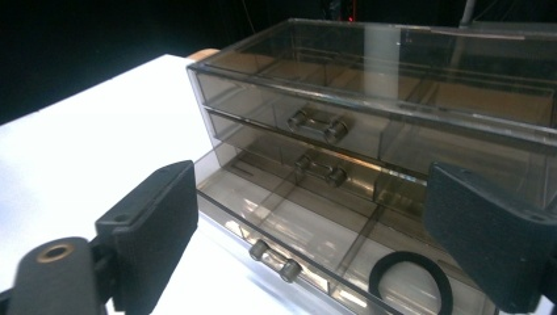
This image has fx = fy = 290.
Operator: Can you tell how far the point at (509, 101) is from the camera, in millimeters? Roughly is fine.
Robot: 195
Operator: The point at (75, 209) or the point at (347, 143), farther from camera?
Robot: point at (75, 209)
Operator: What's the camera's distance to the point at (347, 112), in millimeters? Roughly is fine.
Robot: 148
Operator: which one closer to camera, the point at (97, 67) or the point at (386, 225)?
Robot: point at (386, 225)
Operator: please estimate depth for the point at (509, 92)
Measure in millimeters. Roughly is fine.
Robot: 194
